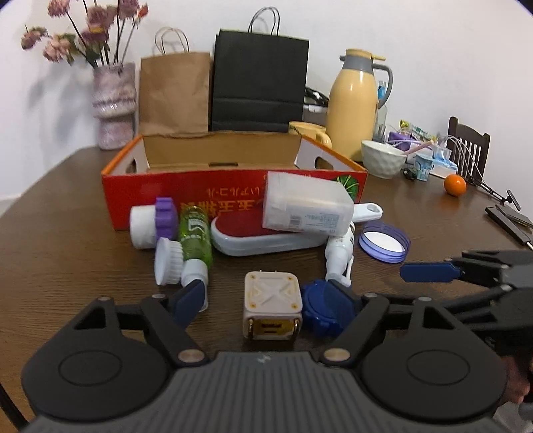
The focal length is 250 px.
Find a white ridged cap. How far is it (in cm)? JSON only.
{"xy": [166, 263], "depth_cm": 18.3}
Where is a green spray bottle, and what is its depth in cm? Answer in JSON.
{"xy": [195, 238], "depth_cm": 21.5}
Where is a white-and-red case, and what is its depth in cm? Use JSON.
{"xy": [263, 234], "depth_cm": 24.0}
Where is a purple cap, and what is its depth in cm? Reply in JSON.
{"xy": [166, 218], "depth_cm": 21.3}
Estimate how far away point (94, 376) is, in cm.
4.1
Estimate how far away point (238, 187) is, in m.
0.267
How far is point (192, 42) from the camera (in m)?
0.568
